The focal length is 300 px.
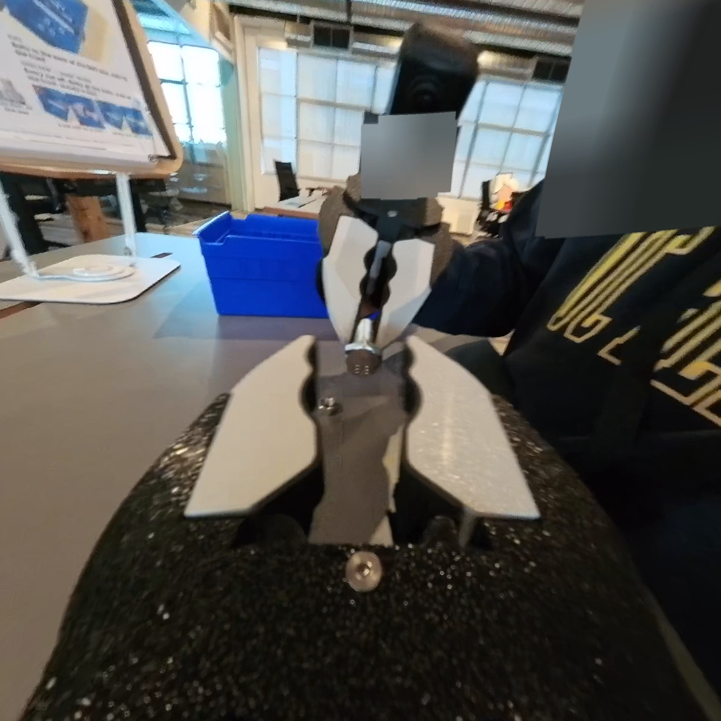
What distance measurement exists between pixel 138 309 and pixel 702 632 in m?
0.539

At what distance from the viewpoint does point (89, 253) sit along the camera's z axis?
57.3 cm

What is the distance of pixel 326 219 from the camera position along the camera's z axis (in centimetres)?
19.4

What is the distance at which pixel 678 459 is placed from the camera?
136mm

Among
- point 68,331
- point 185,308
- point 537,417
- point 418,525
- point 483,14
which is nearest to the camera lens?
point 418,525

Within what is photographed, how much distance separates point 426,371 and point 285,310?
34.2 cm

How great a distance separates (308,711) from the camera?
37 mm

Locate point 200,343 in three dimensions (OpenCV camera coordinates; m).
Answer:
(-0.178, -0.019, 0.335)

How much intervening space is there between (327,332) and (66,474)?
27.7 cm

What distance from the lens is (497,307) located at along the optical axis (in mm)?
372

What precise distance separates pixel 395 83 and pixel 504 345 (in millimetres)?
351

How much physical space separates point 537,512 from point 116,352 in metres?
0.374

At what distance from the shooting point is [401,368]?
1.124ft

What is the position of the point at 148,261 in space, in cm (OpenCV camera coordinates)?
(-39.0, -18.3, 55.8)

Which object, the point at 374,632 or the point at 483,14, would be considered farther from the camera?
the point at 483,14

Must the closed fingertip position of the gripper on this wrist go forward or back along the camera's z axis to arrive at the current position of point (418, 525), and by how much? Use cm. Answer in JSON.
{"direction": "forward", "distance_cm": 3.7}

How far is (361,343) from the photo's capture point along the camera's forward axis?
0.136 meters

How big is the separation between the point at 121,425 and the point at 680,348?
350 millimetres

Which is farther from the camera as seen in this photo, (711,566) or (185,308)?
(185,308)

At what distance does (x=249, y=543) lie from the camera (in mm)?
65

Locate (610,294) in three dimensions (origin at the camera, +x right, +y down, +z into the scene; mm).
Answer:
(160, -42, 194)

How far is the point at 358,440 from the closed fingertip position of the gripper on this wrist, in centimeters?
11.9

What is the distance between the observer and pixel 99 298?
39.9cm

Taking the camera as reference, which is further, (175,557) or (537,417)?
(537,417)

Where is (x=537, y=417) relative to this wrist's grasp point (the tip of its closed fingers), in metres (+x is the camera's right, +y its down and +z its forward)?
(0.131, 0.052, 0.081)

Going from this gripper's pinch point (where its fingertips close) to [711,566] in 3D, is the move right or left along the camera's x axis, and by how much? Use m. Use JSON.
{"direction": "right", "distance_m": 0.141}

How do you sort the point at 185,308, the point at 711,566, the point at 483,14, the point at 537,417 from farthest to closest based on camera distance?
the point at 483,14, the point at 185,308, the point at 537,417, the point at 711,566
